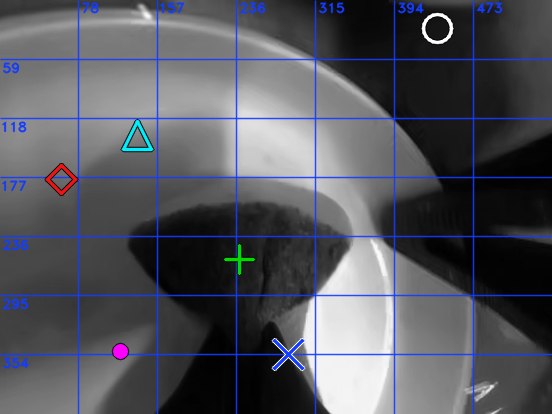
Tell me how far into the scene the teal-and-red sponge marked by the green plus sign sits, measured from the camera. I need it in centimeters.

Approximately 8.5 cm

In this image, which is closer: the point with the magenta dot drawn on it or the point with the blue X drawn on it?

The point with the blue X drawn on it

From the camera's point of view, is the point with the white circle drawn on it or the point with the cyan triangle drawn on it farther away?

The point with the white circle drawn on it

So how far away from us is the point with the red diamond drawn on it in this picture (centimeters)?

Approximately 9.0 cm

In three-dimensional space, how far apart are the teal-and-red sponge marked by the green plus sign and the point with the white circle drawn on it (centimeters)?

Approximately 9.5 cm

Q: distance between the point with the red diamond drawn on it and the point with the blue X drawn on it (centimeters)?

Approximately 6.9 cm

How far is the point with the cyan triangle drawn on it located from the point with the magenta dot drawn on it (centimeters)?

Approximately 6.1 cm

